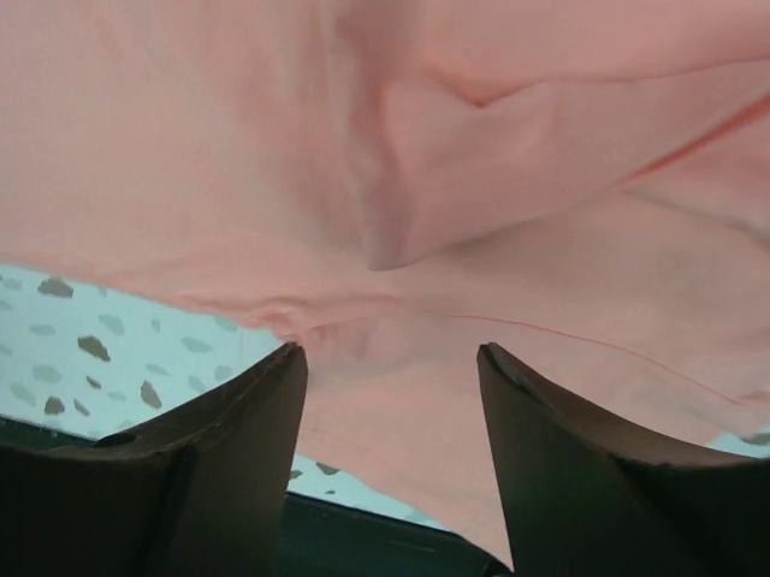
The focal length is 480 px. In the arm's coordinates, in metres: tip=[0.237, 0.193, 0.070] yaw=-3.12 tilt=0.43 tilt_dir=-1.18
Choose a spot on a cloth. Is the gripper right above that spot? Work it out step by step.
Cloth: pixel (400, 185)
Where the gripper would land: (415, 272)
Gap right in the image ~ -0.006 m
Gap up in the image ~ 0.038 m
Image right, in the arm's axes = (cos(yaw), sin(yaw)) = (cos(-3.12), sin(-3.12)) = (-1.000, -0.022)
Image up, in the arm's axes = (-sin(yaw), cos(yaw)) = (0.022, -1.000)
Move = gap right * image right + gap up * image up = -0.006 * (-1.000, -0.022) + 0.038 * (0.022, -1.000) = (0.007, -0.038) m
Goal = tip + move = (0.237, 0.193) + (0.007, -0.038) = (0.244, 0.155) m
Length of the move = sqrt(0.007**2 + (-0.038)**2) = 0.039 m
Lined up (within 0.02 m)? 0.039 >= 0.02, so no
